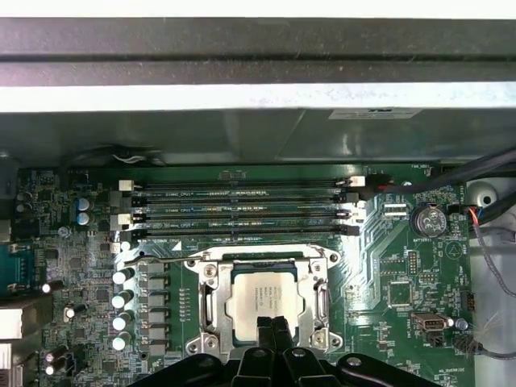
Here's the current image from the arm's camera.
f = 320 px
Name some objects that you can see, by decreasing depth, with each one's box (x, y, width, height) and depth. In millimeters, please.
- black cable: [479, 192, 37, 33]; 232 mm
- silver cylindrical capacitor: [455, 318, 14, 13]; 214 mm
- black cable: [453, 335, 63, 25]; 206 mm
- metal CPU socket frame: [184, 244, 159, 116]; 201 mm
- silver cylindrical capacitor: [112, 268, 23, 17]; 200 mm
- silver cylindrical capacitor: [76, 198, 18, 13]; 199 mm
- silver cylindrical capacitor: [76, 212, 18, 14]; 199 mm
- black cable: [473, 224, 43, 74]; 198 mm
- green motherboard: [13, 164, 462, 223]; 198 mm
- silver cylindrical capacitor: [111, 290, 23, 19]; 197 mm
- silver cylindrical capacitor: [112, 312, 20, 19]; 197 mm
- silver cylindrical capacitor: [112, 331, 19, 20]; 196 mm
- silver cylindrical capacitor: [45, 345, 24, 18]; 196 mm
- silver cylindrical capacitor: [45, 357, 21, 19]; 194 mm
- silver cylindrical capacitor: [41, 280, 23, 13]; 193 mm
- silver cylindrical capacitor: [65, 304, 22, 14]; 192 mm
- black cable: [384, 147, 132, 47]; 142 mm

